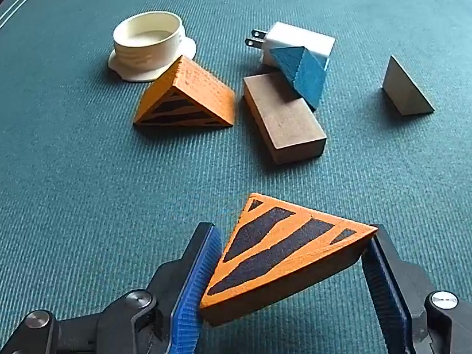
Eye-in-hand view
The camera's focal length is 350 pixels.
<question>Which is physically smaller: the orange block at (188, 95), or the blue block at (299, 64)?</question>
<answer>blue block</answer>
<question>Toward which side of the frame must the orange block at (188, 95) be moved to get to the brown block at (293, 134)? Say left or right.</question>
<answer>right</answer>
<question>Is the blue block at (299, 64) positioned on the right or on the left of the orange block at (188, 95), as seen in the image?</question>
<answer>right</answer>
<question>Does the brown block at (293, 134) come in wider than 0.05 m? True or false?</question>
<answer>false</answer>
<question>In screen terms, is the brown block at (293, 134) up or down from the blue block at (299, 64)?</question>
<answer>down</answer>
